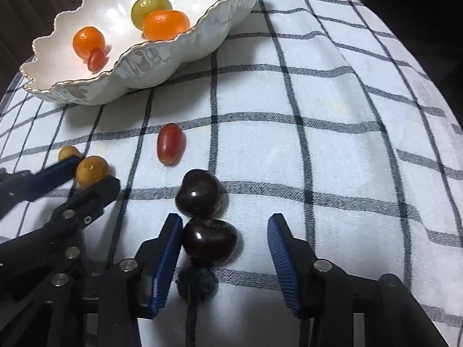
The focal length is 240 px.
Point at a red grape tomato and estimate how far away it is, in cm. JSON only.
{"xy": [170, 143], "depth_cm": 15.8}
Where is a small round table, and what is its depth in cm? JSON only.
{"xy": [377, 159], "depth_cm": 12.3}
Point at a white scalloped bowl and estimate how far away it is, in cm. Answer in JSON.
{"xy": [183, 58], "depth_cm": 16.5}
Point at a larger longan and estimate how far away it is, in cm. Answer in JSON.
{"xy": [91, 169], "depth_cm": 15.0}
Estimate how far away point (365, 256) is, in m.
0.10
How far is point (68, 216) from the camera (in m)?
0.11
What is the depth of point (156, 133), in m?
0.18
